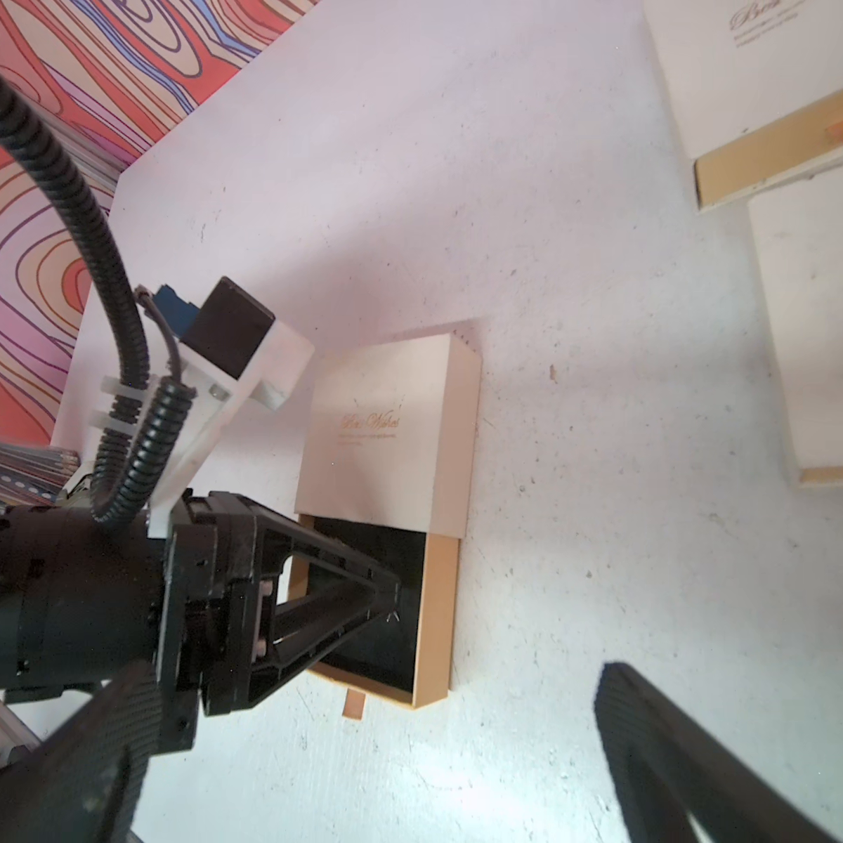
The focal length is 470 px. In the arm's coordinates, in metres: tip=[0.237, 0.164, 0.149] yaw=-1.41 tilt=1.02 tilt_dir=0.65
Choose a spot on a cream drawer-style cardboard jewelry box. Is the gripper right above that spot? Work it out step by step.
Cream drawer-style cardboard jewelry box: pixel (384, 432)
Going straight down, the gripper lands at: (581, 659)
Error right in the picture ≈ -0.078 m
Error up in the picture ≈ 0.102 m
Picture right, in the arm's axes = (cos(yaw), sin(yaw)) = (cos(-1.41), sin(-1.41)) = (0.160, -0.987)
Picture up, in the arm's axes = (-sin(yaw), cos(yaw)) = (0.987, 0.160)
Move = error right · picture right + error up · picture up = -0.078 · (0.160, -0.987) + 0.102 · (0.987, 0.160) = (0.088, 0.093) m
Goal = tip + move = (0.237, 0.164) + (0.088, 0.093) = (0.325, 0.257) m
Distance to move = √(0.088² + 0.093²) = 0.128 m
Lined up (within 0.02 m)? 0.128 ≥ 0.02, so no
